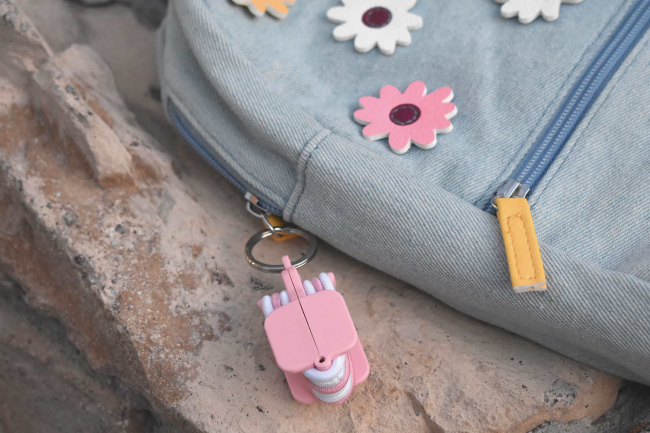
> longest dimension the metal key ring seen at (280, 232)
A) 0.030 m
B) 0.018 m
A)
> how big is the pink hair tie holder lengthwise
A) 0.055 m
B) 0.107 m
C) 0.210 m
A)
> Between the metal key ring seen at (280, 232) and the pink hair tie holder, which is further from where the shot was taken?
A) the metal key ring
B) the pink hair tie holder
A)
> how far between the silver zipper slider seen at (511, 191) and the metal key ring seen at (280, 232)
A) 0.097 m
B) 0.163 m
A)
